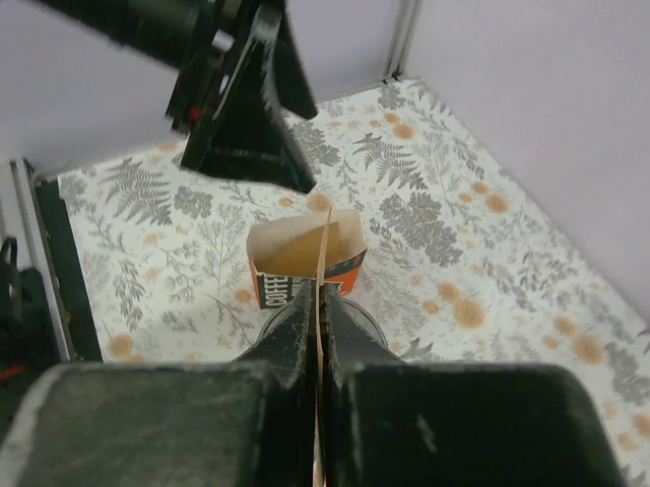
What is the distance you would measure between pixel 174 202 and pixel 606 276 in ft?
2.257

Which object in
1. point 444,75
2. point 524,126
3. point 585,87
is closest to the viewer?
point 585,87

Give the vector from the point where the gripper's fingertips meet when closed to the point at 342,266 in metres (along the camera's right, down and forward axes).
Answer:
(0.025, 0.007, 0.316)

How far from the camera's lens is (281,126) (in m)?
0.226

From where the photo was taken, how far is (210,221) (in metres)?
0.607

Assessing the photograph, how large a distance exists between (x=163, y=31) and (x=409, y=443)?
0.233 meters

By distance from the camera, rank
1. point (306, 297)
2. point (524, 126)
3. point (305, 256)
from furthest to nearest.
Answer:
1. point (524, 126)
2. point (305, 256)
3. point (306, 297)

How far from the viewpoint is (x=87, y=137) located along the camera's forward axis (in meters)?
0.662

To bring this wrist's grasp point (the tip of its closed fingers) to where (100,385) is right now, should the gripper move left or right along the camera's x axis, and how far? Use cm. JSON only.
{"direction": "left", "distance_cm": 1.7}

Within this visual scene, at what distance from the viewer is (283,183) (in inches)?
10.47

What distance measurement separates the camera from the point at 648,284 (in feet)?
1.866

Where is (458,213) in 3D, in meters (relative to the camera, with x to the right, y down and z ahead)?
(0.224, -0.052, 0.658)

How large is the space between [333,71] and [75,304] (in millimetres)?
630

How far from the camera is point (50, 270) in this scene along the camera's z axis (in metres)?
0.542

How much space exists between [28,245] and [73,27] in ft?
0.997

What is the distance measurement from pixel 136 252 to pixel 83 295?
0.289ft

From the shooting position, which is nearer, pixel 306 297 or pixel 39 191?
pixel 306 297

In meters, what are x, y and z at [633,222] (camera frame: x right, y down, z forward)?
(0.438, -0.031, 0.556)

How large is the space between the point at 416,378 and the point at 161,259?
58.5cm

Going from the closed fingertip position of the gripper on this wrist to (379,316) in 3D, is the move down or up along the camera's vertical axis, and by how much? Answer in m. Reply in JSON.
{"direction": "down", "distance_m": 0.081}

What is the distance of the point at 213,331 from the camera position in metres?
0.521

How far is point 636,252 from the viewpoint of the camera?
56.8cm

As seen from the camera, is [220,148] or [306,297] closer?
[306,297]

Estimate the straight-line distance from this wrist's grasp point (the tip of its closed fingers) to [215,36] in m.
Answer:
0.155

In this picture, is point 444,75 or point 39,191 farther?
point 444,75

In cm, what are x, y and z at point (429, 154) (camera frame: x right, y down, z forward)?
(19.2, -16.4, 72.1)

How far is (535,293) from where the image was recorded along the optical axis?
593 mm
